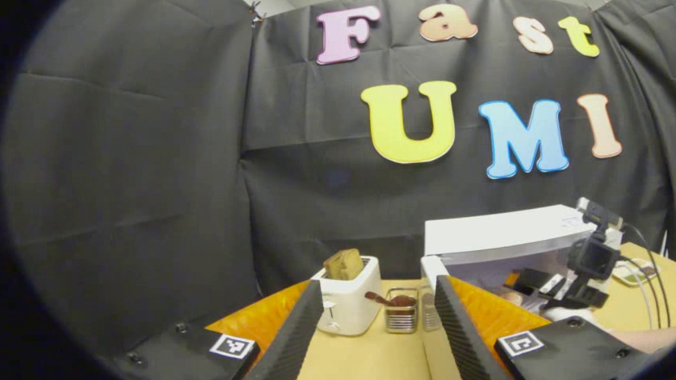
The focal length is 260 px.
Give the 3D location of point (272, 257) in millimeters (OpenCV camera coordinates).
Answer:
(-261, 301, 937)

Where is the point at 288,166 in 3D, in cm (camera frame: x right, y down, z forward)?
(-18.0, -9.3, 90.3)

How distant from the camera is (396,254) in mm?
840

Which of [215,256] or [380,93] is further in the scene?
[380,93]

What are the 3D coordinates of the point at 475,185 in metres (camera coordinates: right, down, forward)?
(0.473, -0.009, 0.782)

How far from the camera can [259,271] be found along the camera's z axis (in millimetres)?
966

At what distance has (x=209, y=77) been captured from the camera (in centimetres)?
77.1

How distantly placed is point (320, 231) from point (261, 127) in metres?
0.49

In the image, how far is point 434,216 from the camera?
2.671 feet

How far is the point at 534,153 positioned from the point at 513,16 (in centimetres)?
79.6

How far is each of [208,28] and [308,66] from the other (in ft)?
1.63

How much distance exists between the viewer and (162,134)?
24.56 inches

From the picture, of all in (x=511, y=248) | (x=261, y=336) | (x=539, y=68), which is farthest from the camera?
(x=539, y=68)

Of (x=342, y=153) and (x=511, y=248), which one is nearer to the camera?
(x=511, y=248)

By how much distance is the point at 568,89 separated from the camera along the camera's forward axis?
0.65m

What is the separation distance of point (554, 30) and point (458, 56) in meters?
0.63

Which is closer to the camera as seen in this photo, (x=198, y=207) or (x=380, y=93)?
(x=198, y=207)

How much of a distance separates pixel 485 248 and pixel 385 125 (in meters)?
0.61

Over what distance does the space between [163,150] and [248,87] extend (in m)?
0.48

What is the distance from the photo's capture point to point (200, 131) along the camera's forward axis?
75.0 cm

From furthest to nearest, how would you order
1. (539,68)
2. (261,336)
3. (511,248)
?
(539,68)
(511,248)
(261,336)

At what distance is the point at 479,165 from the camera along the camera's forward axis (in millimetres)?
776

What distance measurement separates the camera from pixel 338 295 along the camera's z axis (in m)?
0.51
